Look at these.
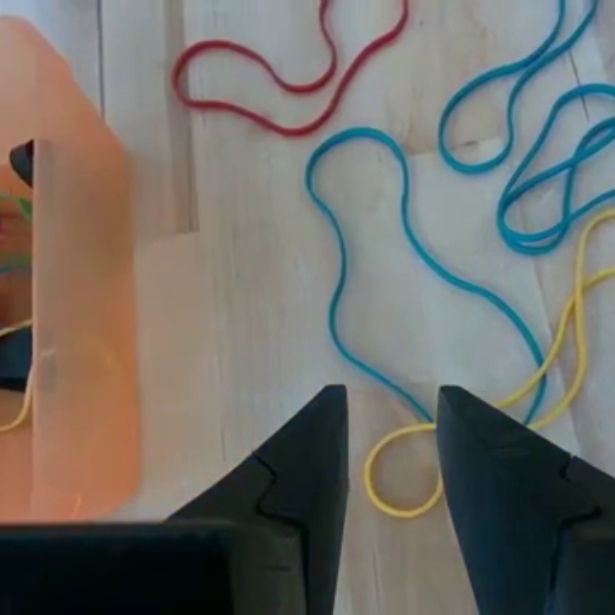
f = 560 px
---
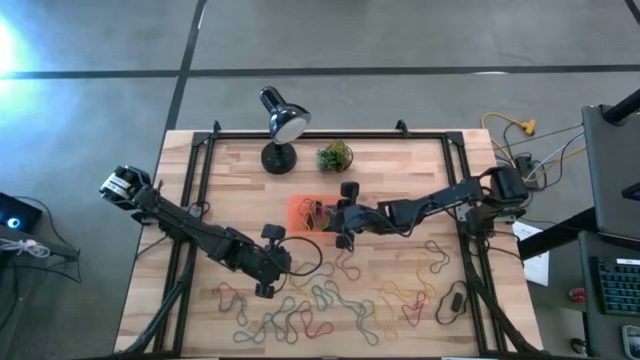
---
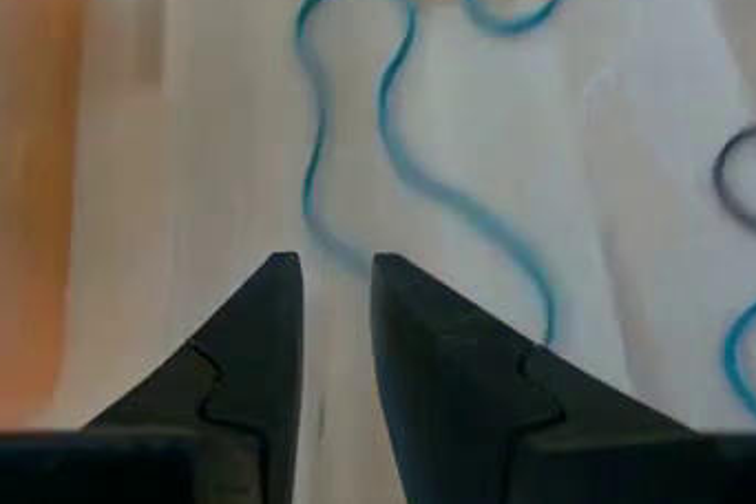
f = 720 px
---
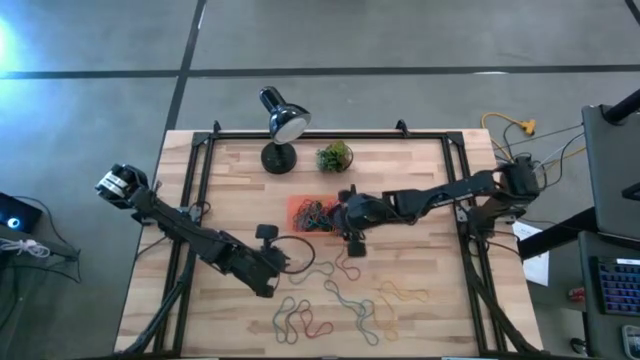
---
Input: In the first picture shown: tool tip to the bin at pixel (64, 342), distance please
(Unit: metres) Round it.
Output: 0.12 metres.
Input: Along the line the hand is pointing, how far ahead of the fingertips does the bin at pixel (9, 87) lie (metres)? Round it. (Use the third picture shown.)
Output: 0.10 metres.
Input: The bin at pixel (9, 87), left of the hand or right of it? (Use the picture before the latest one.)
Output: Left.
